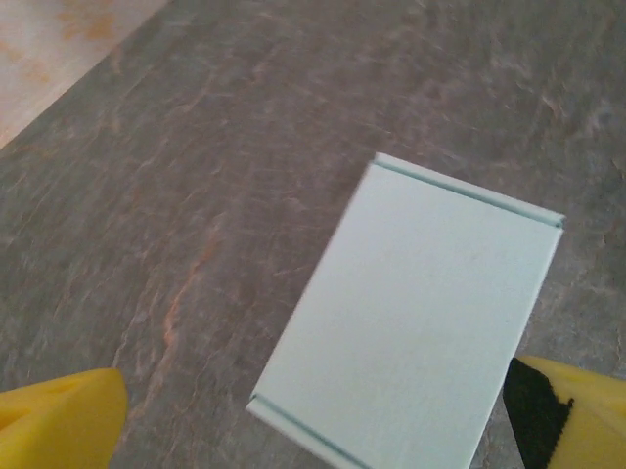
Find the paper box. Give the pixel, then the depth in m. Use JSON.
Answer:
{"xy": [411, 317], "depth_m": 0.188}

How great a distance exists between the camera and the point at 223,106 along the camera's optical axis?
0.319 metres

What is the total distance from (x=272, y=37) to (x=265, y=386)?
0.281 meters

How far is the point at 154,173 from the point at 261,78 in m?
0.118

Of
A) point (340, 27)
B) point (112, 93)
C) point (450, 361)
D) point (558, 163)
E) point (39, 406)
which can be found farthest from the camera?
point (112, 93)

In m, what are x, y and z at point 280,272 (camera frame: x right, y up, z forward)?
(-0.019, -0.025, 0.259)

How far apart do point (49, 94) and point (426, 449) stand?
43.6 centimetres

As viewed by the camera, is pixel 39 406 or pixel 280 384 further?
pixel 280 384

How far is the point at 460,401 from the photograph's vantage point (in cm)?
17.2

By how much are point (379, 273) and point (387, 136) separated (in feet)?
0.380

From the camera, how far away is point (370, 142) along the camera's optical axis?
272mm

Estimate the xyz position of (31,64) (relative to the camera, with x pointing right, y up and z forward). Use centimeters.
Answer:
(-25.3, 15.6, 34.8)

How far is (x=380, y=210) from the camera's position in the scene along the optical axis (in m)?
0.209

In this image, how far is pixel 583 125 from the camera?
23.7cm

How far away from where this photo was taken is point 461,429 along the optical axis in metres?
0.168

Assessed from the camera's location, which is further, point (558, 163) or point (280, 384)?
point (558, 163)

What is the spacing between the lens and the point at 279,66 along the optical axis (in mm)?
317

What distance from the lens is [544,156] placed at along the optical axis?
0.778 ft
